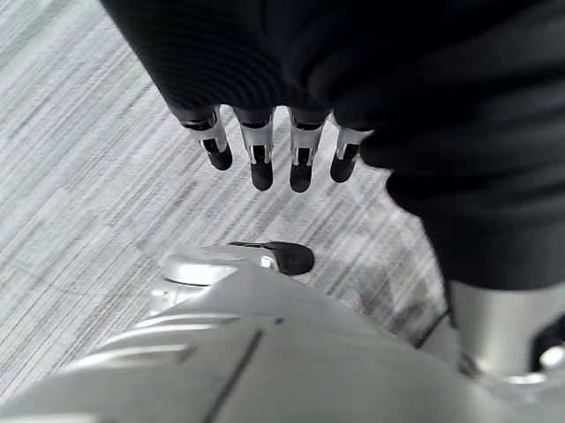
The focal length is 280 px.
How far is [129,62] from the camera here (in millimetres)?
539

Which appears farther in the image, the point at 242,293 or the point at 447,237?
the point at 242,293

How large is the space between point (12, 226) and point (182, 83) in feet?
2.09

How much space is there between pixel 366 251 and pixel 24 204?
655 mm

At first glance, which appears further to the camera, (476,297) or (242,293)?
(242,293)

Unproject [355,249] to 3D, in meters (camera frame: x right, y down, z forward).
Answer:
(0.135, 0.045, 0.560)

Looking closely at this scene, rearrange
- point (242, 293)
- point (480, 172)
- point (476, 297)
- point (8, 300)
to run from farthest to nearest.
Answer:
point (8, 300), point (242, 293), point (476, 297), point (480, 172)

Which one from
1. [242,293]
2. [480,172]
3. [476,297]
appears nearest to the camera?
[480,172]

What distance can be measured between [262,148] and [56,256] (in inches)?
21.29

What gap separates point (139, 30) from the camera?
6.5cm

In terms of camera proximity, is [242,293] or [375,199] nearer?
[242,293]

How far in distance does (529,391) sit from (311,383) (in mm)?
77

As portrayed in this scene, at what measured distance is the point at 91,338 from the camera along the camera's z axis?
0.52 metres

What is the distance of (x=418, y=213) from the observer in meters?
0.08

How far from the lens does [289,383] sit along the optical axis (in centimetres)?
10.0

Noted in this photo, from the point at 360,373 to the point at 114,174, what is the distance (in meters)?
0.57

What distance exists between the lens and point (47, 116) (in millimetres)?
520

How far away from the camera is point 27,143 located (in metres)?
0.51

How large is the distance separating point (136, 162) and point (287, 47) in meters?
0.56

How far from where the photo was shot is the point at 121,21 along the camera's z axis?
6.5 cm

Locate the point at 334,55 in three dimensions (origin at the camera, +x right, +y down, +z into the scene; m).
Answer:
(0.009, -0.034, 0.054)

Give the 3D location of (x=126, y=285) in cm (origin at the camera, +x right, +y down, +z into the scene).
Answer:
(-30.2, 10.8, 51.6)

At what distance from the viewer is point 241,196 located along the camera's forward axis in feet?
1.77
